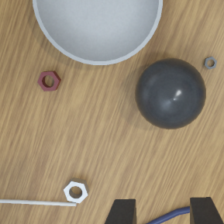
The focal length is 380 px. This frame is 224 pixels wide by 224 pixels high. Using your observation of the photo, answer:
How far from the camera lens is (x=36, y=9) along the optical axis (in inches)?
12.03

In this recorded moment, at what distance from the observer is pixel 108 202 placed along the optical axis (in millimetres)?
359

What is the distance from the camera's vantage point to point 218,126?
1.093 ft

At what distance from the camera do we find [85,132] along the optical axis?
13.70 inches

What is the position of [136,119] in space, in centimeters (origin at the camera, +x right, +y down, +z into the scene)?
(2.2, 0.6, 34.0)

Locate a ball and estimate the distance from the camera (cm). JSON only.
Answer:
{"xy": [170, 93], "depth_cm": 27.6}

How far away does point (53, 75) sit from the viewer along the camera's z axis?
1.090ft

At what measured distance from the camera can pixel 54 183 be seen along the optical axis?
36.1cm

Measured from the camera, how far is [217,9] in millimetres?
315

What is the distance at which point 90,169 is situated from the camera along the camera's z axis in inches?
13.95

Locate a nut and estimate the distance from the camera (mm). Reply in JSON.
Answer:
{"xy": [214, 64], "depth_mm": 318}

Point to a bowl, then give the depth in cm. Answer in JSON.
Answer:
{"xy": [98, 2], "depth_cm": 32.1}
